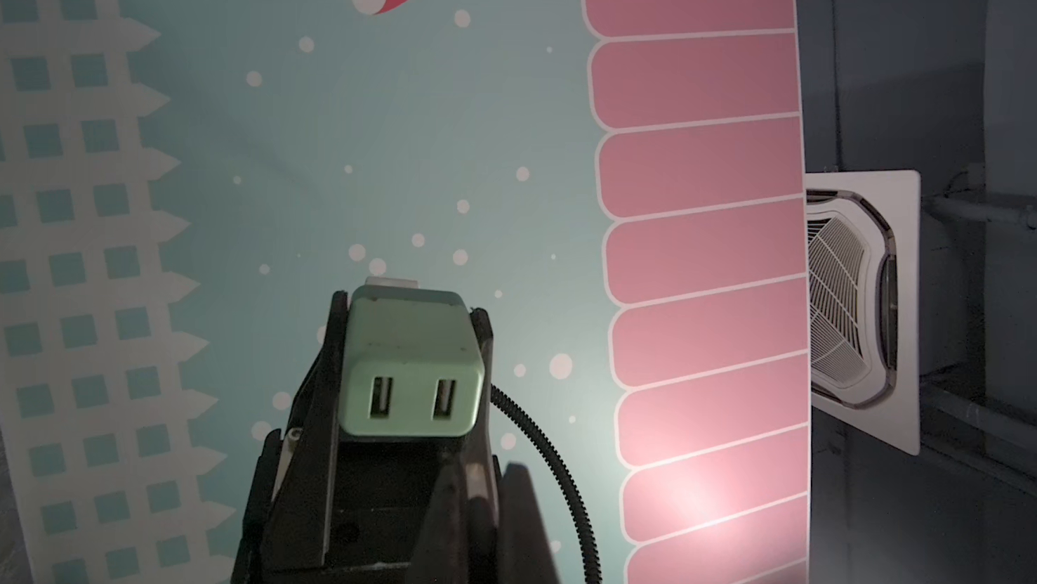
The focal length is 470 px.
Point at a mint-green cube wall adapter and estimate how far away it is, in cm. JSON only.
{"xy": [412, 383], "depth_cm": 14.8}
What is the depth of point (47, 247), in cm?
46.9
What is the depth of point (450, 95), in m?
0.541
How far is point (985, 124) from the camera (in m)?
1.518
